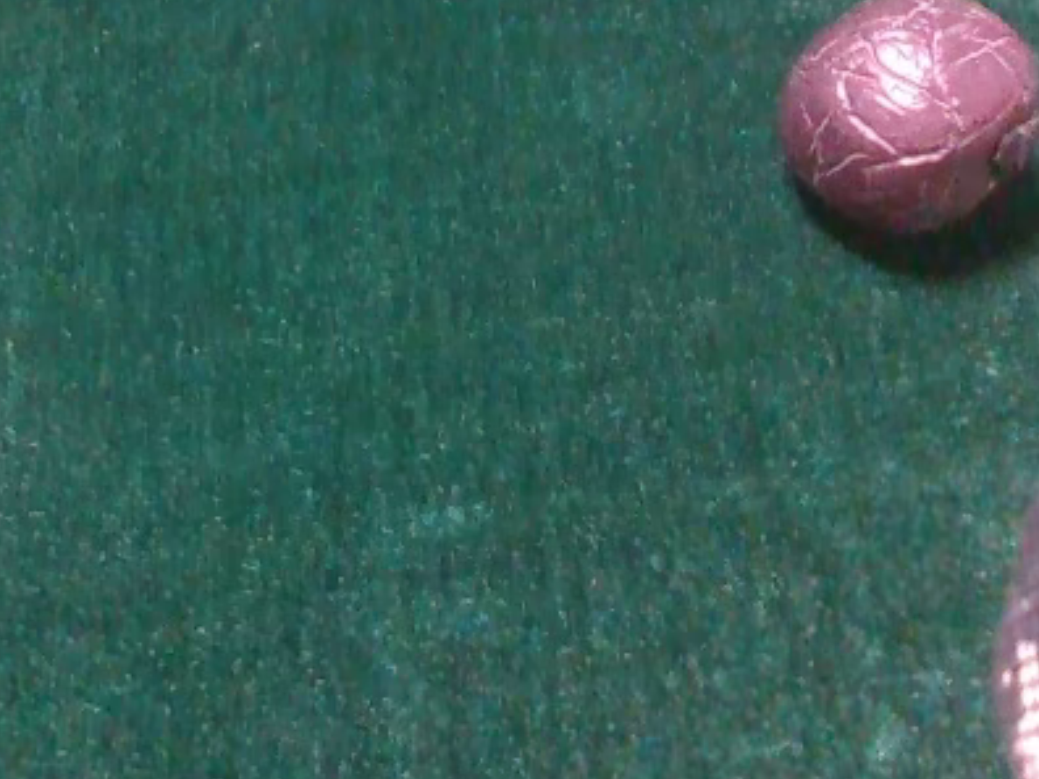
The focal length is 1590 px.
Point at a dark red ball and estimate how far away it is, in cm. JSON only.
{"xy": [911, 106], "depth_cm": 37.8}
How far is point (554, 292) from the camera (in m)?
0.404
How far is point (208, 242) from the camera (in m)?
0.411
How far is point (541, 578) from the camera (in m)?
0.365
